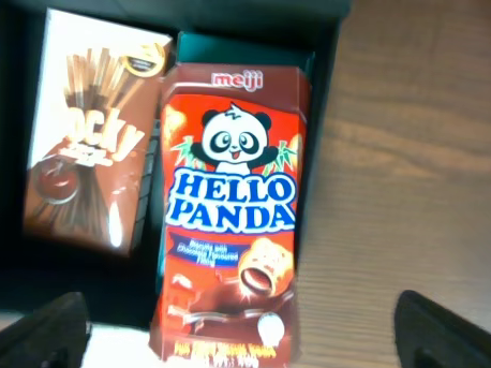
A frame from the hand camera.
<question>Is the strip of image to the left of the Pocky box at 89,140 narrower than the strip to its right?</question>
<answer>yes</answer>
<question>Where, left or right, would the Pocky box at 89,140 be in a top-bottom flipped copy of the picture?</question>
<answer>left</answer>
